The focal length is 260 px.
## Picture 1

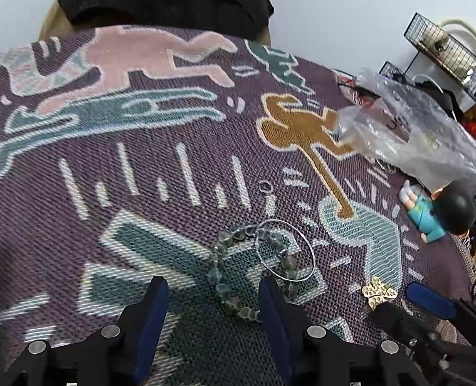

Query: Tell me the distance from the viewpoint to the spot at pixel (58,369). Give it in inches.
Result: Around 2.0 in
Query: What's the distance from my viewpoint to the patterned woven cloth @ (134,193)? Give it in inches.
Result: Around 6.5 in
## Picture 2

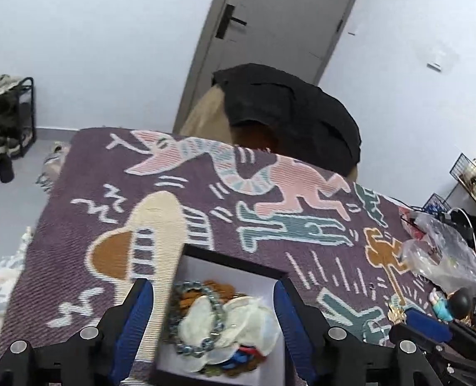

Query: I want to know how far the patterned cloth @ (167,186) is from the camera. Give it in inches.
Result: Around 14.2 in
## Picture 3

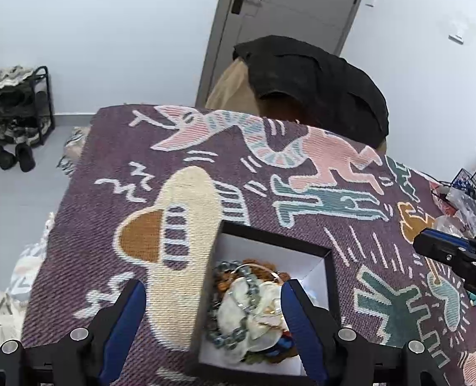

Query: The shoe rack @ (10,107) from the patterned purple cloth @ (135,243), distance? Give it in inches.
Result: Around 65.1 in
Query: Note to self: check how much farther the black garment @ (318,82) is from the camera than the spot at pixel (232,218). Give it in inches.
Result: Around 12.9 in
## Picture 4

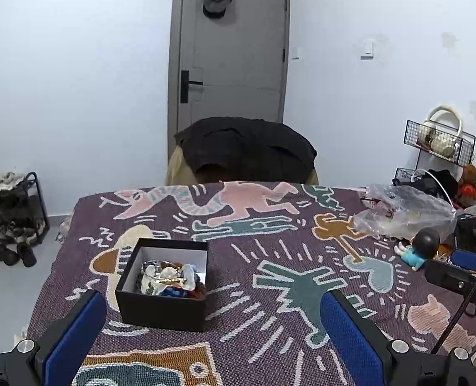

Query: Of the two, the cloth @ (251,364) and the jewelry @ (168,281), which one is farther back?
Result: The jewelry
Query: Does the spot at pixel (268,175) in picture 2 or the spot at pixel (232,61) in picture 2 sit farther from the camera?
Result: The spot at pixel (232,61) in picture 2
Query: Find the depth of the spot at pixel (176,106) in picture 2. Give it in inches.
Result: Around 62.9 in
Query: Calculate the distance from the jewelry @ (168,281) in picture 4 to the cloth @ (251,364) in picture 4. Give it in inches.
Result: Around 5.6 in
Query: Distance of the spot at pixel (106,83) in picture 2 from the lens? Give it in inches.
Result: Around 53.3 in
